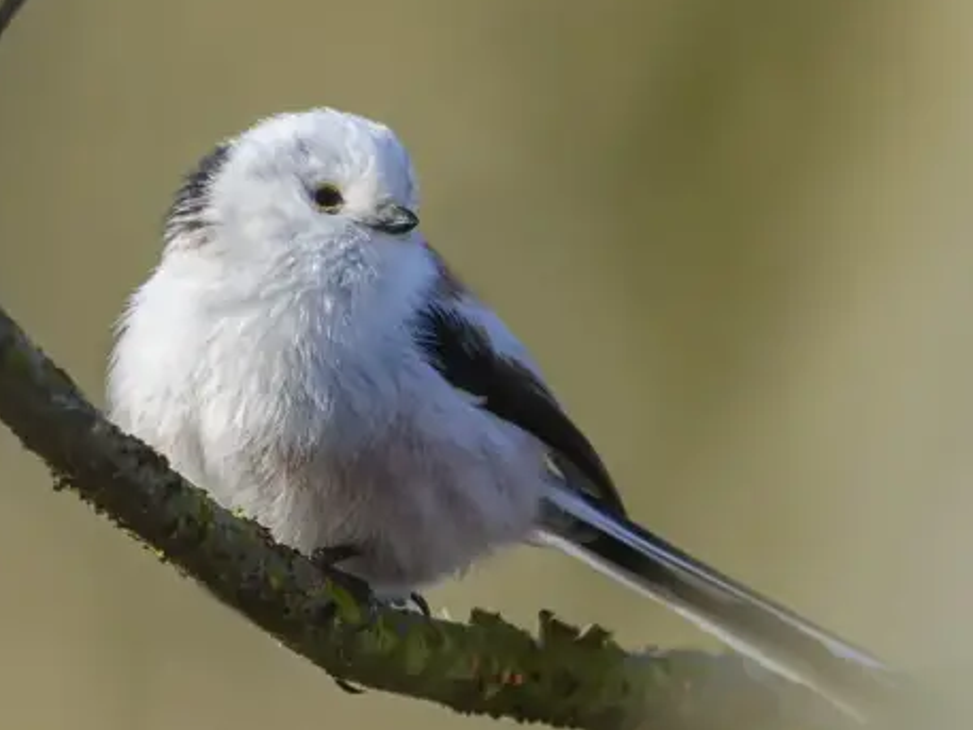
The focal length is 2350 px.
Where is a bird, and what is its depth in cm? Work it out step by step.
Position in the image: (388, 394)
Edges: (165, 228), (867, 714)
Span in the image = √((867 - 165)² + (714 - 228)²) = 854 px
Physical span ≈ 10.4 cm
Distance = focal length · physical span / span in the image = 2350 · 10.4 / 854 = 28.6 cm
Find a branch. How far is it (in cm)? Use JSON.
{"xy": [243, 545], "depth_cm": 25.3}
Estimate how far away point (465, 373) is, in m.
0.291
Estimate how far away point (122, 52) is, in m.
0.308
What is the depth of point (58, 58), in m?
0.307
